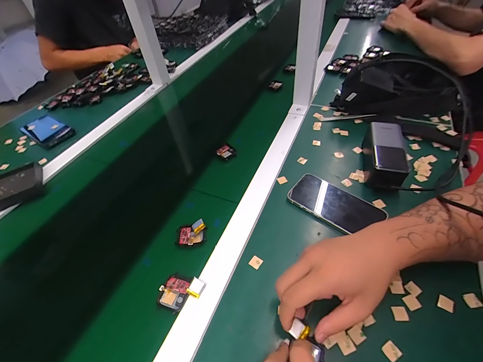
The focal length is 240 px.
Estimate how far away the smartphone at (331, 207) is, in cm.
39.5
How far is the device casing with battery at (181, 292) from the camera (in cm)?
32.1
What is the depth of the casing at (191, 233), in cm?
37.9
